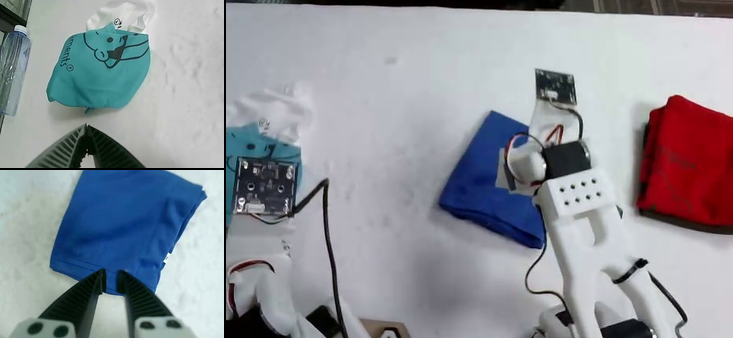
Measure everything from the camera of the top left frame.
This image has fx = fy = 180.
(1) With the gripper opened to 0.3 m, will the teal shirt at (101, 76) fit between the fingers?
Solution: yes
